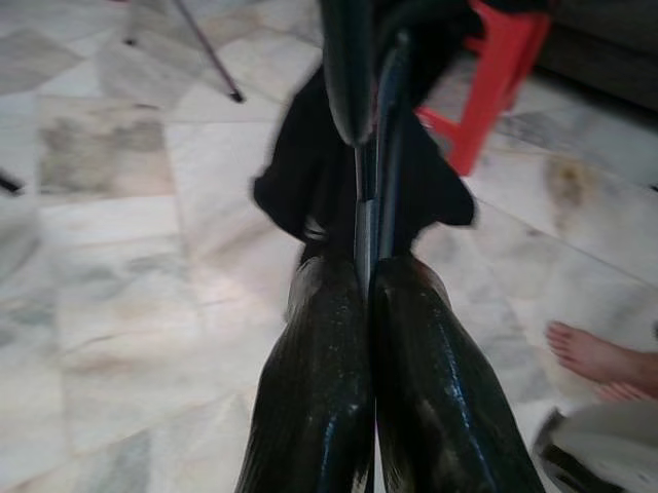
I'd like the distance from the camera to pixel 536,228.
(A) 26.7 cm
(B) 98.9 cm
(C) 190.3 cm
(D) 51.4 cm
B
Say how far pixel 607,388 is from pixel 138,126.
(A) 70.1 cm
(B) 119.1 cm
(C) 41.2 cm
B
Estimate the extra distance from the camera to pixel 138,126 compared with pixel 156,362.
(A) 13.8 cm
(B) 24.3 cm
B
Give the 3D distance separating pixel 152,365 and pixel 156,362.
0.9 cm
